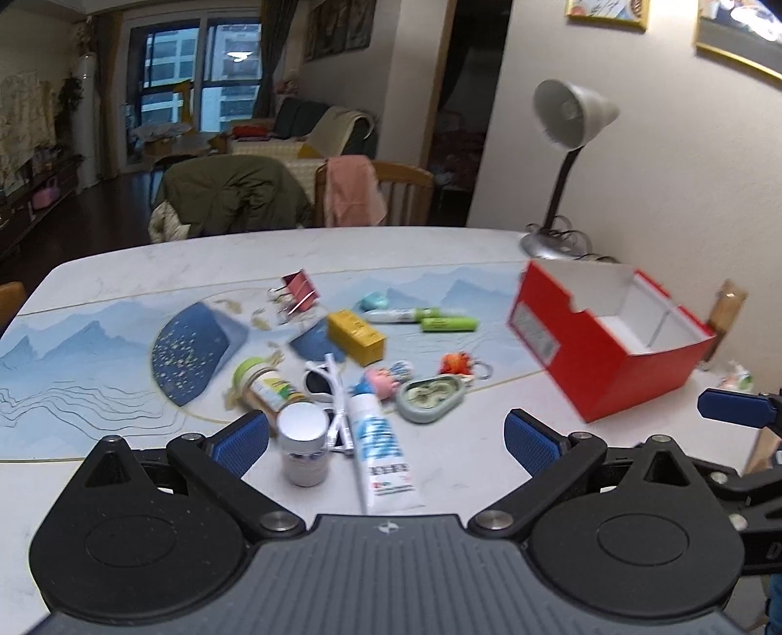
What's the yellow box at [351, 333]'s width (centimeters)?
It's about 4.2cm across.
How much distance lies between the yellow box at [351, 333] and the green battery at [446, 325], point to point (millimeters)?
approx 142mm
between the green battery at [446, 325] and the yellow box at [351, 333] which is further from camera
The green battery is deeper.
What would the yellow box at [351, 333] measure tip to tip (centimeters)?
8.3cm end to end.
